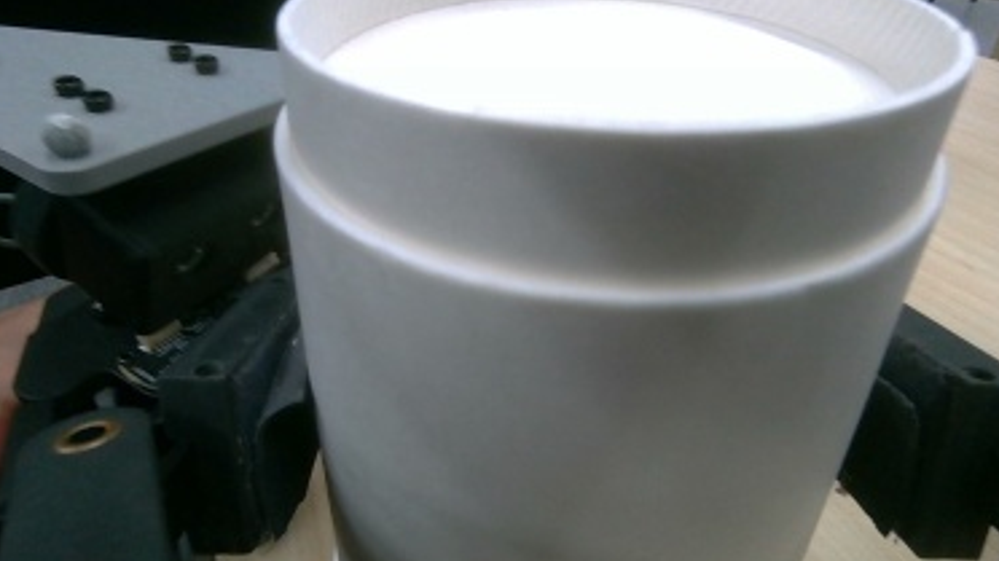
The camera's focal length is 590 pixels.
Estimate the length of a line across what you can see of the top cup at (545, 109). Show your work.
Actual size ≈ 5.7 cm
Edges: (287, 97), (944, 129)
Apparent size = √((944 - 287)² + (129 - 97)²) = 658 px
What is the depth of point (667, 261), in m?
0.045
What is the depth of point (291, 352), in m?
0.078
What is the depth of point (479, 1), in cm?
8.5
